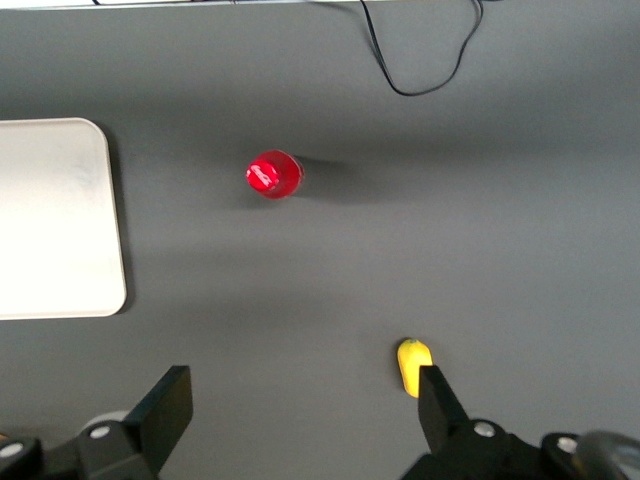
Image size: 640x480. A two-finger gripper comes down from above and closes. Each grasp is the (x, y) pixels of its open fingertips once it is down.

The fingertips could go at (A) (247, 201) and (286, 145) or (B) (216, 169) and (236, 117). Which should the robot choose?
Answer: A

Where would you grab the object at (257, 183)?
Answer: [[275, 205], [277, 142]]

